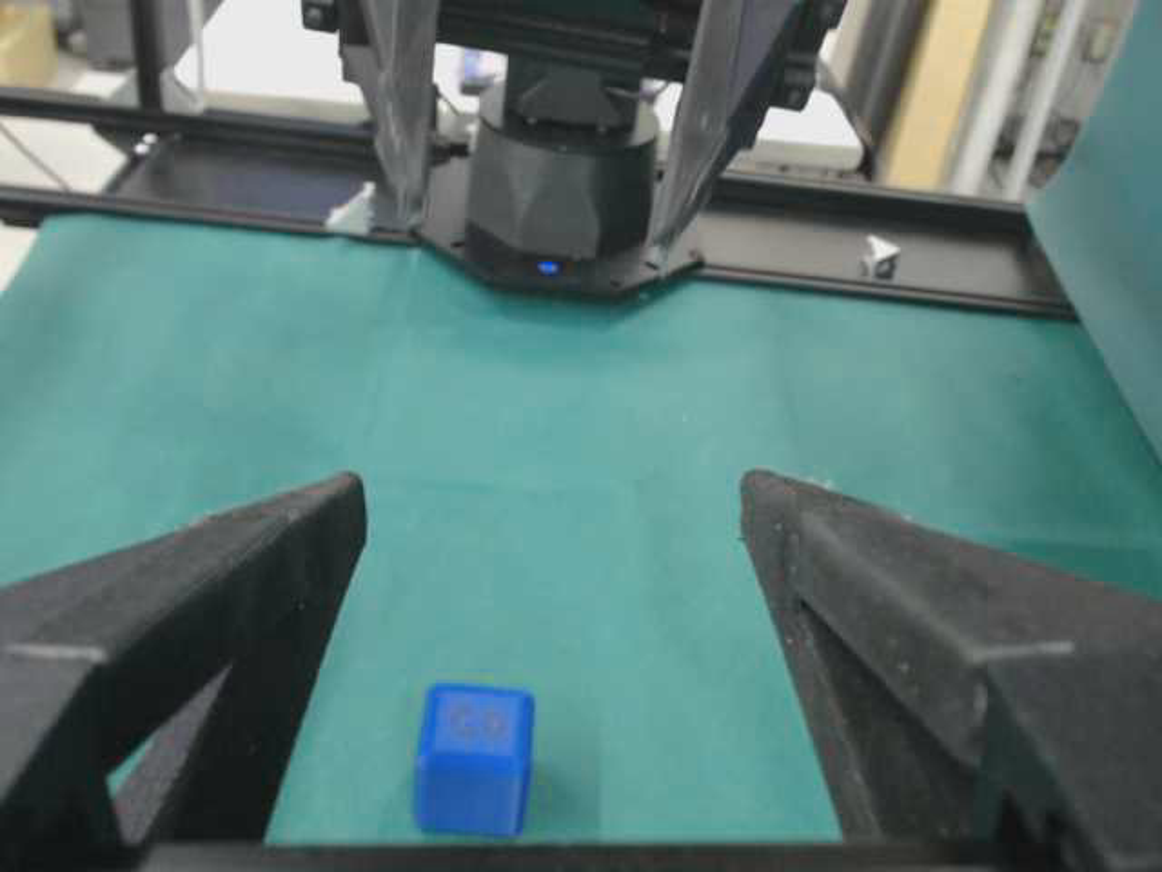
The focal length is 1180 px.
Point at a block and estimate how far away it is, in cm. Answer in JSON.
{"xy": [474, 754], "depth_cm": 38.1}
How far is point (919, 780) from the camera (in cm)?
11.7
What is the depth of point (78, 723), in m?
0.083
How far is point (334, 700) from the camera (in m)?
0.435
